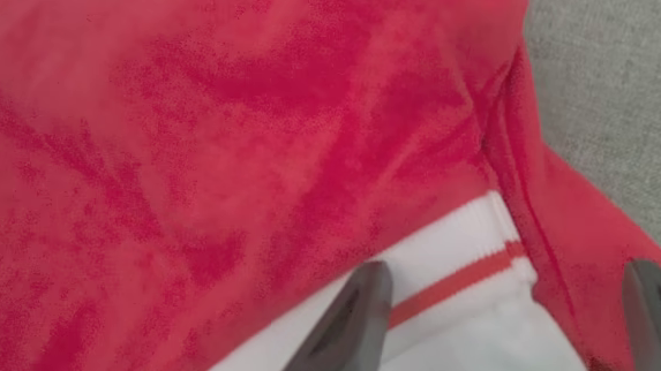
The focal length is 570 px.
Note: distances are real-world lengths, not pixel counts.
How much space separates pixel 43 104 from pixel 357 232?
0.253ft

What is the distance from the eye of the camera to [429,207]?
116mm

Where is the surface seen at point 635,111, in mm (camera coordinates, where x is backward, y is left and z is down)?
(-136, -79, -20)

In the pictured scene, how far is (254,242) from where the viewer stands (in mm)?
126

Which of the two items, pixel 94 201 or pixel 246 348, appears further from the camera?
pixel 94 201

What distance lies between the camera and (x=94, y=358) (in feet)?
0.457

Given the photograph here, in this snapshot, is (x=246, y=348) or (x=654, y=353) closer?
(x=654, y=353)

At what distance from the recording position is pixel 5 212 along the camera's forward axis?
0.509 ft

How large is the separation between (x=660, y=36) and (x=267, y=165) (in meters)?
0.110

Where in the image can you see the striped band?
(448, 273)

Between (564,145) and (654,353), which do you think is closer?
(654,353)

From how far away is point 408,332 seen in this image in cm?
11.0

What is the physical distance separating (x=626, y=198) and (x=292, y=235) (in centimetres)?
8.1

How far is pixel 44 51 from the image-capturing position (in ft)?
0.483

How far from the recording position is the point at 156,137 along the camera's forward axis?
13.7cm

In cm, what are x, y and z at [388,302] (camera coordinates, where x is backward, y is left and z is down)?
(-10.2, -1.0, 2.1)

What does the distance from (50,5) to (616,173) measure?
5.65 inches

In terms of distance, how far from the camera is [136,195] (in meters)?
0.143
